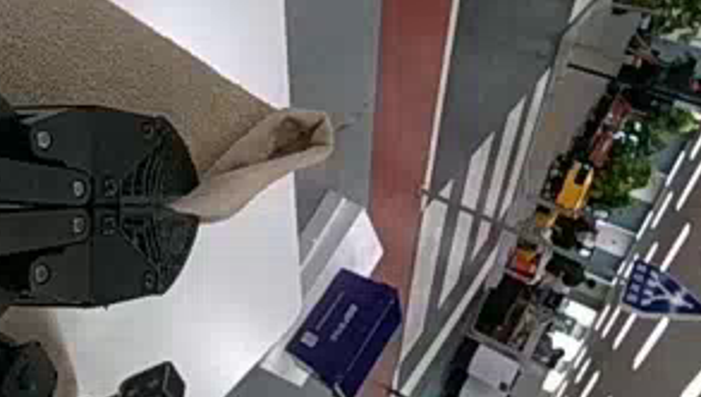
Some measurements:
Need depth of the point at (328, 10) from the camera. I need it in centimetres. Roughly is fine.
222
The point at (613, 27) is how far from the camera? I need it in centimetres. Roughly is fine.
852
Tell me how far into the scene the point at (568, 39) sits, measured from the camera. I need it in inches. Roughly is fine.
247
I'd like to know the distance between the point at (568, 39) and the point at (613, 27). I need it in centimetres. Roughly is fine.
300
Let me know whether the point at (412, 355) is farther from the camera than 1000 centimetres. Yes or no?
no
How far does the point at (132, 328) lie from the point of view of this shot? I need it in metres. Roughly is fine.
0.63
